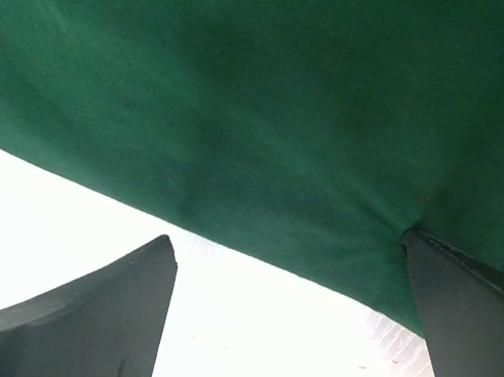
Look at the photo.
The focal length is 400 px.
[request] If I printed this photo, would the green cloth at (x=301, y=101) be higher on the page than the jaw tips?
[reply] yes
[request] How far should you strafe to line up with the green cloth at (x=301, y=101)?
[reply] right by 4 mm
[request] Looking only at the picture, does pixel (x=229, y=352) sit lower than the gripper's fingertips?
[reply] yes
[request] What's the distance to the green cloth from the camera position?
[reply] roughly 143 mm
